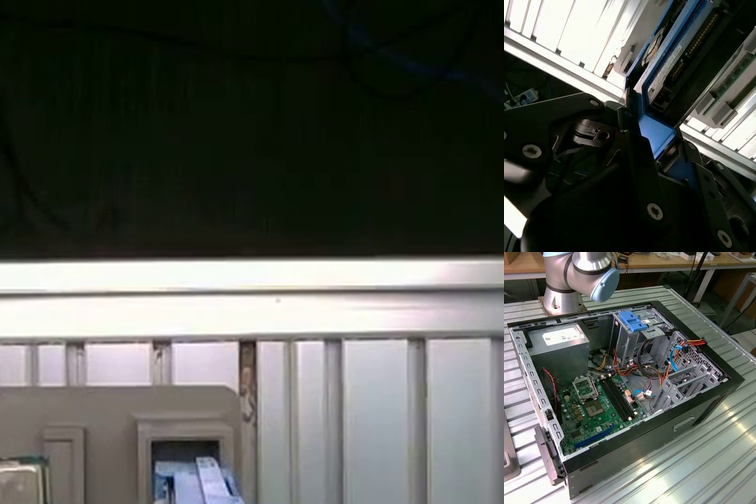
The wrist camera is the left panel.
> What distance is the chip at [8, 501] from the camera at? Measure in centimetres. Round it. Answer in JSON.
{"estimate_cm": 30}
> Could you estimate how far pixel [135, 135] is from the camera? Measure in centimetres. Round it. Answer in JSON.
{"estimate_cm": 118}
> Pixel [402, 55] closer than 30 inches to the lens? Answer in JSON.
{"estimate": false}
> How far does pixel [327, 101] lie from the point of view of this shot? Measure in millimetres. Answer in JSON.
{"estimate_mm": 1238}
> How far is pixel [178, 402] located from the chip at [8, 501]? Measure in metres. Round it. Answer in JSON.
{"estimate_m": 0.08}
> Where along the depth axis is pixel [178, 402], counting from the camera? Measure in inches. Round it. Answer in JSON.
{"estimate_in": 13}
